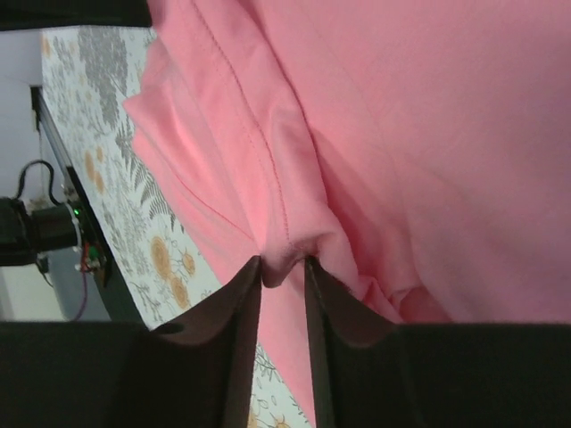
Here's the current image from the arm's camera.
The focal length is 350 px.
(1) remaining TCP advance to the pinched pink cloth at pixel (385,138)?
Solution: 2.5 cm
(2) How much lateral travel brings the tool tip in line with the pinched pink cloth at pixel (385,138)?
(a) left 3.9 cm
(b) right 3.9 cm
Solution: b
